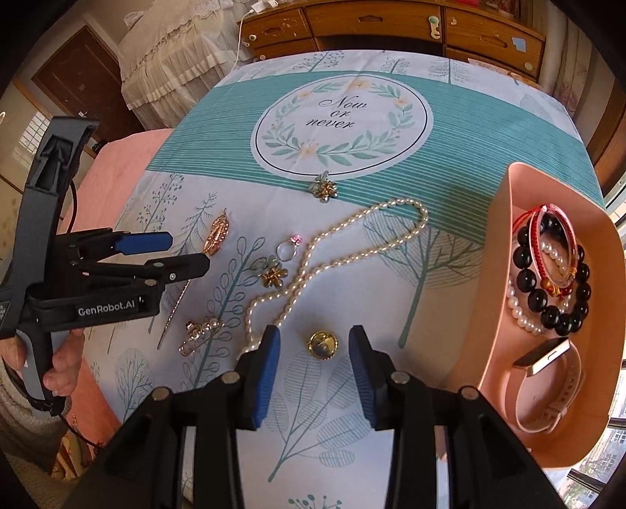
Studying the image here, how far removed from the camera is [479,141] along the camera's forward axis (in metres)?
0.16

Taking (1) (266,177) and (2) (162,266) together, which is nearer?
(2) (162,266)

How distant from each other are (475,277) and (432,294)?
0.03 meters

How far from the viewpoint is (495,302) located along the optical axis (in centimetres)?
9.2

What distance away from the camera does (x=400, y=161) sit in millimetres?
178

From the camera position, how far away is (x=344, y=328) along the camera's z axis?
149 millimetres

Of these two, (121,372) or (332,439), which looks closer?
(332,439)

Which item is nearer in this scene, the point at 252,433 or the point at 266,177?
the point at 252,433

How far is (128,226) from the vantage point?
27.7 cm

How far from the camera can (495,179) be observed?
14.8cm

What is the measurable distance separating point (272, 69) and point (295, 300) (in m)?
0.42

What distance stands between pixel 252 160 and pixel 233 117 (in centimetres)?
12.5

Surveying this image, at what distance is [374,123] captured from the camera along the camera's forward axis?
200mm

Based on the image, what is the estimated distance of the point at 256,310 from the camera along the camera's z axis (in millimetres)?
170

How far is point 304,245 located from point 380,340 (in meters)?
0.09

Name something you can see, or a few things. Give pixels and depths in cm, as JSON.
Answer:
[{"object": "teal tree-print cloth", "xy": [449, 129], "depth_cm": 17.5}, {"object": "pink tray", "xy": [499, 274], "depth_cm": 9.6}]

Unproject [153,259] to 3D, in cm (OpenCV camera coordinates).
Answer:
(-10.7, -0.7, 13.3)

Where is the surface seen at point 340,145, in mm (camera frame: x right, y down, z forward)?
(25, -116, 201)
